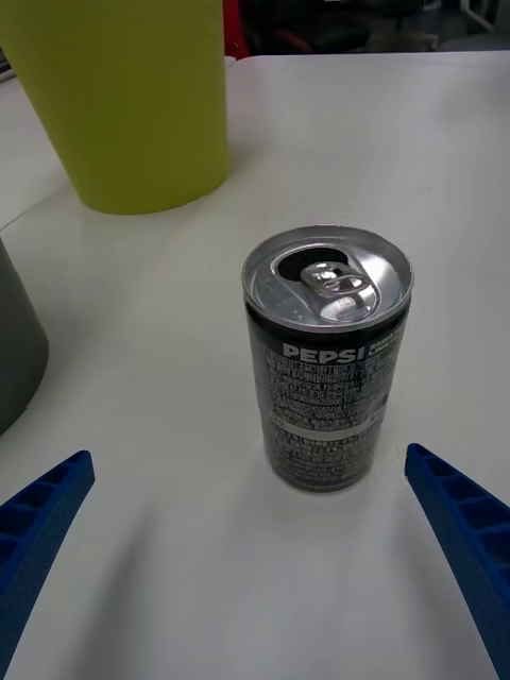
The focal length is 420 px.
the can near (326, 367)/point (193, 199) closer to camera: The can near (326, 367)
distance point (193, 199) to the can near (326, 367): 309 millimetres
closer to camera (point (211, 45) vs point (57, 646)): Point (57, 646)
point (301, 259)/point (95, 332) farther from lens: Point (95, 332)
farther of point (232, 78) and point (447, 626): Point (232, 78)
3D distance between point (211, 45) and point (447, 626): 389 millimetres
